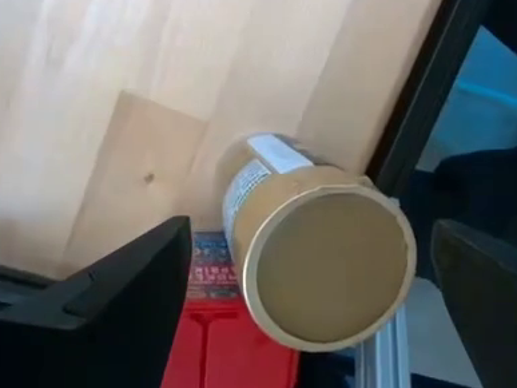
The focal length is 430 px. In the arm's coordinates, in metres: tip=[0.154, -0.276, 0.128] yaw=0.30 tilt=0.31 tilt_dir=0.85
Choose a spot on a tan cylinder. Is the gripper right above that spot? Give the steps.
Tan cylinder: pixel (318, 232)
Going straight down, the gripper lands at: (275, 211)
Gap right in the picture ≈ 0.014 m
Gap up in the picture ≈ -0.008 m
Picture right, in the arm's axes = (cos(yaw), sin(yaw)) = (cos(0.30), sin(0.30)) = (0.955, 0.296)
Picture up, in the arm's axes = (-sin(yaw), cos(yaw)) = (-0.296, 0.955)
Move = gap right × picture right + gap up × picture up = 0.014 × (0.955, 0.296) + (-0.008) × (-0.296, 0.955) = (0.016, -0.003) m
New position = tip + move = (0.154, -0.276) + (0.016, -0.003) = (0.170, -0.279) m
Distance to move = √(0.016² + (-0.003)²) = 0.016 m
Lined up (within 0.02 m)? 0.016 < 0.02, so yes
